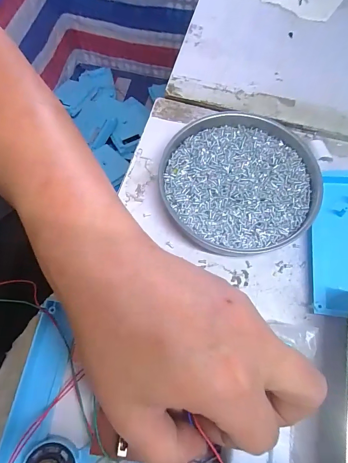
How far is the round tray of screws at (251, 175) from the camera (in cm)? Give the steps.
Opposite edges: (158, 185), (323, 185)
Physical size ~ 14.8 cm
Size in pixels = 323 - 158 = 165 px
Focal length ~ 310 px
Distance from the camera = focal length * physical size / size in pixels = 310 * 14.8 / 165 = 27.8 cm
